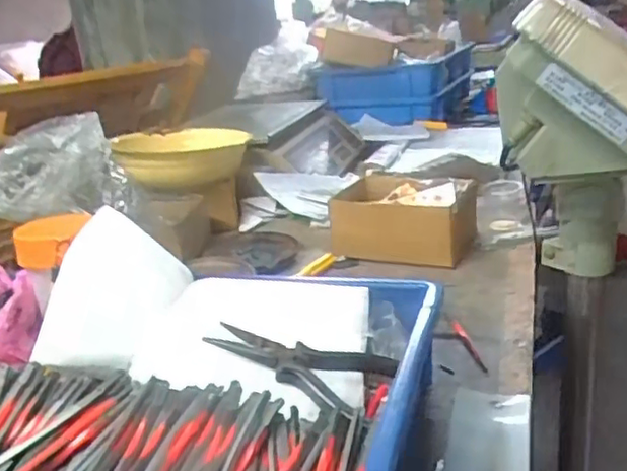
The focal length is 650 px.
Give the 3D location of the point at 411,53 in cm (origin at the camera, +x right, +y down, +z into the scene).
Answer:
(21.6, -40.2, 143.5)

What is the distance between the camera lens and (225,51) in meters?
1.407

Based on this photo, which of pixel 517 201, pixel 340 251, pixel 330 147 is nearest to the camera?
pixel 340 251

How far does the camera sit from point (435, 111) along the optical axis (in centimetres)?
142.0

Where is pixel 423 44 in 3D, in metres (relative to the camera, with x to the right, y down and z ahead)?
(0.249, -0.433, 1.473)

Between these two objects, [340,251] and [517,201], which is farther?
[517,201]

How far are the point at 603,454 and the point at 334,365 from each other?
99.5cm

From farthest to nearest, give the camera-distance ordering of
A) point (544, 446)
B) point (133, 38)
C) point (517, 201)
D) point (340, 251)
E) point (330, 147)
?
point (133, 38)
point (544, 446)
point (330, 147)
point (517, 201)
point (340, 251)

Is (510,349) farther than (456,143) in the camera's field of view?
No

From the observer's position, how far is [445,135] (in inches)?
49.96

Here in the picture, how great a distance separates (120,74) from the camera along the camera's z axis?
108.0 centimetres

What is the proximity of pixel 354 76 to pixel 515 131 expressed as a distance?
883 millimetres

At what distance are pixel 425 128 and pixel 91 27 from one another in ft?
2.422

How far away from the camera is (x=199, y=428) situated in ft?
1.294

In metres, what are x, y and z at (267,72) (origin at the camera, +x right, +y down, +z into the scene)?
(-0.099, -0.349, 1.394)

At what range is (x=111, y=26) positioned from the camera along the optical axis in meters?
1.377

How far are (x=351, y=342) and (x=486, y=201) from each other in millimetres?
429

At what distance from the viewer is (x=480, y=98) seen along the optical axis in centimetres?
152.2

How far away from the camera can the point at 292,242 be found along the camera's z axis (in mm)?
798

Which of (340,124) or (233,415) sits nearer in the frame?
(233,415)

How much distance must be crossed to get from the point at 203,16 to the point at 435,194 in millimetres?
809

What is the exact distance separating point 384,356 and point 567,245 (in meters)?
0.251

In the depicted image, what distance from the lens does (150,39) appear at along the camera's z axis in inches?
54.91
